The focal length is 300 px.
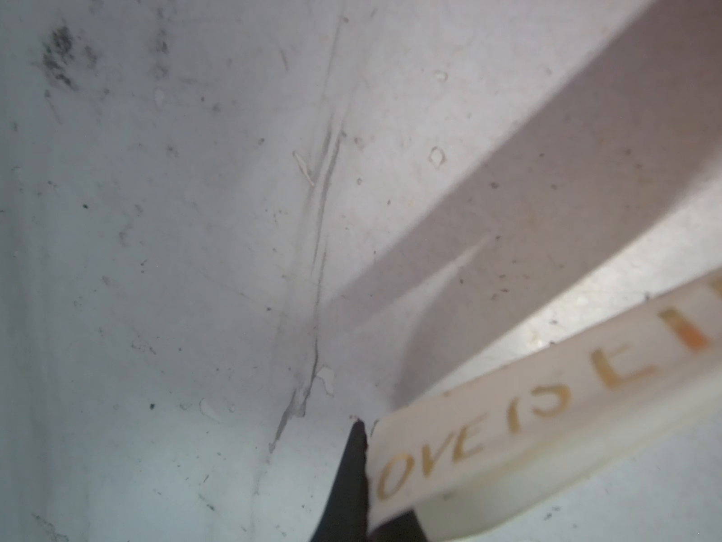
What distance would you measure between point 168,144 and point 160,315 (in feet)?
0.19

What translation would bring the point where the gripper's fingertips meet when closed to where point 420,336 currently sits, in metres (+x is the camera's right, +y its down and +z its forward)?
(0.016, -0.031, 0.000)

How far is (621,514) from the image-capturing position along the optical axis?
9.5 cm

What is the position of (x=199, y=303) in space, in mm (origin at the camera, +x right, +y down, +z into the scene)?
(-58, 11, 112)

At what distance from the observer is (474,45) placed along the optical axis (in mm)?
70

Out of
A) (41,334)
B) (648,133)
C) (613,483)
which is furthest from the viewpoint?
(41,334)

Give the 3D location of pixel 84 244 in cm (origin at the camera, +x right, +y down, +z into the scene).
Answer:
(-10.3, -0.9, 11.7)

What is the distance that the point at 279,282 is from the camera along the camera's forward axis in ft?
0.33

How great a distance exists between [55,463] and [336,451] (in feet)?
0.53

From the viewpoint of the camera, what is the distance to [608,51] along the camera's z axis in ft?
0.21

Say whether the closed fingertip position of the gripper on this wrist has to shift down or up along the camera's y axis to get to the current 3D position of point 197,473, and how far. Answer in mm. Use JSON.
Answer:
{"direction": "down", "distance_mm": 35}

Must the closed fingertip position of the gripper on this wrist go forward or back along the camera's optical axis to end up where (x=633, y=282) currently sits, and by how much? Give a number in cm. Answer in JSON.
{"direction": "back", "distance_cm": 1.9}

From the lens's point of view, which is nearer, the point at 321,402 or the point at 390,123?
the point at 390,123

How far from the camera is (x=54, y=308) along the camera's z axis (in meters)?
0.13

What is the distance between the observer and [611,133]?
68 millimetres

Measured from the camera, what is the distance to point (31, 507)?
0.19m

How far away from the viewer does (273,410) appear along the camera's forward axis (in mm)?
118

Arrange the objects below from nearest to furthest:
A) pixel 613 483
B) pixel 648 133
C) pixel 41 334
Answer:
pixel 648 133 → pixel 613 483 → pixel 41 334

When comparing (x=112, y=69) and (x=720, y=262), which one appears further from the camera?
(x=112, y=69)

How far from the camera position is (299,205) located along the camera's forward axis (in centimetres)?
9.2

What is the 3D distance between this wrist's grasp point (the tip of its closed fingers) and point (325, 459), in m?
0.03

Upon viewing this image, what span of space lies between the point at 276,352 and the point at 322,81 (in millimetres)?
82

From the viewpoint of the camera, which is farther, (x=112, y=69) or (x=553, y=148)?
(x=112, y=69)

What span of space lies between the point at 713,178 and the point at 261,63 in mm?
113

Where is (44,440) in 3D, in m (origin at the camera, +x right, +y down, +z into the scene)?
(-0.162, 0.081, 0.162)

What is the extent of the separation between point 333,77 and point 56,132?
0.10 m

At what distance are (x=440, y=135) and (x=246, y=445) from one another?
5.09 inches
